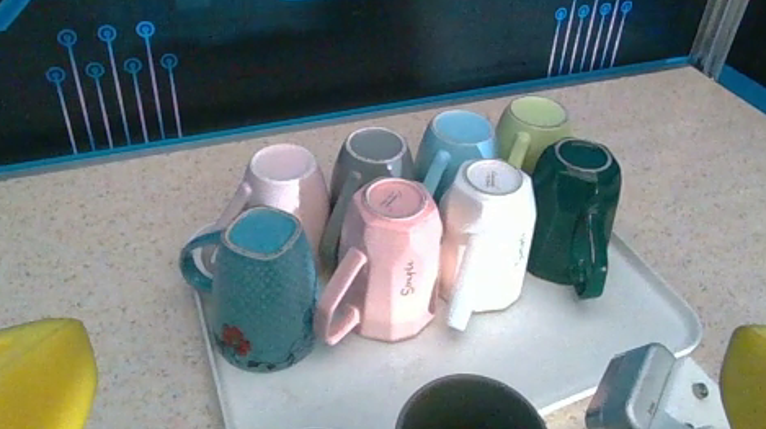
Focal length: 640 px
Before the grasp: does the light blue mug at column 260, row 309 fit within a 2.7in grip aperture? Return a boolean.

false

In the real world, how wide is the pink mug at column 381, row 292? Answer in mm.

Looks like 72mm.

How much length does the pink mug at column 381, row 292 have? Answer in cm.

My estimate is 12.6cm.

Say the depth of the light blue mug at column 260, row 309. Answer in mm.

435mm from the camera.

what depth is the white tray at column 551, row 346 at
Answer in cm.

50.1cm or so.

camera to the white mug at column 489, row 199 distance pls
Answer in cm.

Roughly 47.7cm from the viewpoint.

